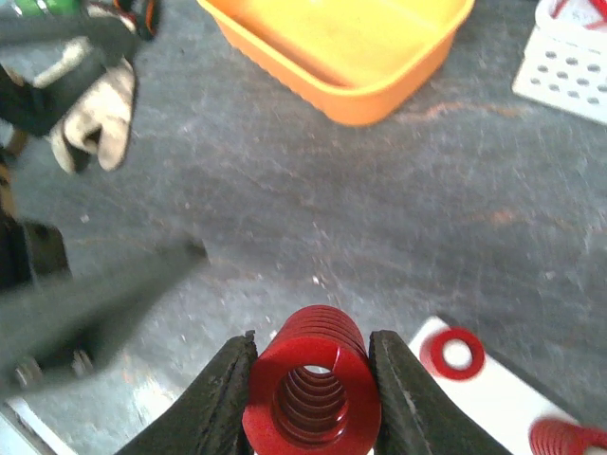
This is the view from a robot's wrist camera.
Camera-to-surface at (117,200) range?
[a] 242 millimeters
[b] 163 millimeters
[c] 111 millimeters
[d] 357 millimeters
[d]
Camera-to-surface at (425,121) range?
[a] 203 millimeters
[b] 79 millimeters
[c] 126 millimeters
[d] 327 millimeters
[d]
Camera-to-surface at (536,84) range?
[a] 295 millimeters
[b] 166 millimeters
[a]
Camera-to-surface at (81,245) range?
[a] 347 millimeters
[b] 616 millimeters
[a]
